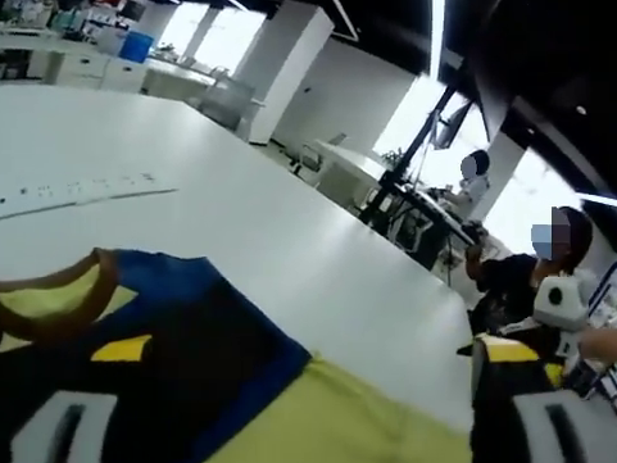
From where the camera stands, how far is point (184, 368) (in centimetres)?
16.0

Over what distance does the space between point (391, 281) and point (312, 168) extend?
267.6cm

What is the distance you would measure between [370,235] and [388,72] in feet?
16.059

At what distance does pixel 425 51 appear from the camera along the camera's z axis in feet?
11.449

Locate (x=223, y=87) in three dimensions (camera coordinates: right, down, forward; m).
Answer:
(-0.911, -1.531, 2.500)

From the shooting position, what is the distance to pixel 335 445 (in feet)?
0.530

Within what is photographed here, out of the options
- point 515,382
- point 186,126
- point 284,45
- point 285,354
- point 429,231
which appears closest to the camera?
point 515,382

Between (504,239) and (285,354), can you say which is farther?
(504,239)

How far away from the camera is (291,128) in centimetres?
508.2

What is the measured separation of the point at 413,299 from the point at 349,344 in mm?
247

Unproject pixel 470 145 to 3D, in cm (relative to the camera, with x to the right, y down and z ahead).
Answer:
(291.2, -154.9, 407.7)

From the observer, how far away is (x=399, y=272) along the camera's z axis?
557mm

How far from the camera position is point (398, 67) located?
421.0 cm

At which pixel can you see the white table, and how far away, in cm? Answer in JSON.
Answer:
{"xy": [276, 225], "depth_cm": 44.8}

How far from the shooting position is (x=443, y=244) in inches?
88.86

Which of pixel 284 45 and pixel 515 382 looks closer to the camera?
pixel 515 382

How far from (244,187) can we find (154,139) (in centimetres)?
23.0

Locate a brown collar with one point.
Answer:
(58, 293)

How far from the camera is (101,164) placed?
0.305m

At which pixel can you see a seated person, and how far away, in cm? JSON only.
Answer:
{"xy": [520, 281], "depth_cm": 77.7}
